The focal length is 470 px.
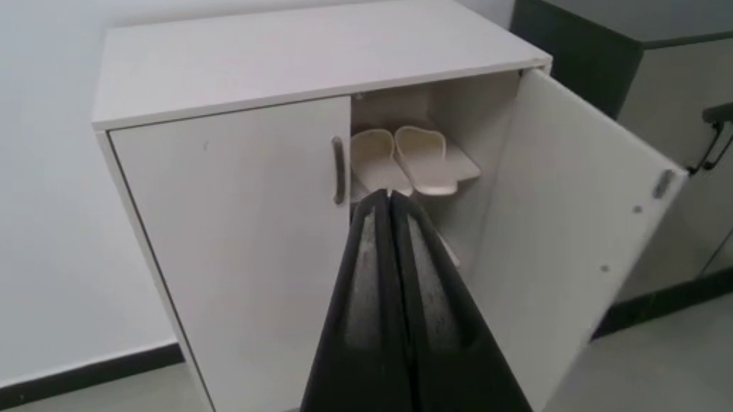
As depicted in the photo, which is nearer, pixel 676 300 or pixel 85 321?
pixel 85 321

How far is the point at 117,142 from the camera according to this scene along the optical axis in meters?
0.423

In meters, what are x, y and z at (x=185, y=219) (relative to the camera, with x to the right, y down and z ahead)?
(-0.197, 0.015, 0.500)

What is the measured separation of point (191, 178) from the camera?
0.473 metres

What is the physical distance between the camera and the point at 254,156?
488 mm

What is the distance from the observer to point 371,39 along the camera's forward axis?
0.579 meters

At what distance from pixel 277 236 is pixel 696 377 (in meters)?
1.243

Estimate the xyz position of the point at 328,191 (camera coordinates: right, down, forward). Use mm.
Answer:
(-45, -17, 553)

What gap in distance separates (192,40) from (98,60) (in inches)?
6.61

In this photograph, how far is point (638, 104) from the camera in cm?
67.9

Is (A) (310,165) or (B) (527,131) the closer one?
(A) (310,165)

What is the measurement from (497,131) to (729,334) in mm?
1171

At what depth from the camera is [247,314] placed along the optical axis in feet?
2.087

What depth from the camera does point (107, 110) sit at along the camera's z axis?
0.416 metres

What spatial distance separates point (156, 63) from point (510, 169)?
0.463m

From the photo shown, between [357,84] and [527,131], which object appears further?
[527,131]

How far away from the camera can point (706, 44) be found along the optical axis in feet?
2.187

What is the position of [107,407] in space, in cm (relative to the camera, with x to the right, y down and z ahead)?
(-55.7, 43.1, 96.0)

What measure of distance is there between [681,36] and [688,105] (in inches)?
5.36

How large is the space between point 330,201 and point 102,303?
23.49 inches

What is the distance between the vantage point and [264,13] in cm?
65.7

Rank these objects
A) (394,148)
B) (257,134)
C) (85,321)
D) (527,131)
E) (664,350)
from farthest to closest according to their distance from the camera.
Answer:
(664,350) → (85,321) → (394,148) → (527,131) → (257,134)

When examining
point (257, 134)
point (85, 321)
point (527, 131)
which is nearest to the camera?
point (257, 134)
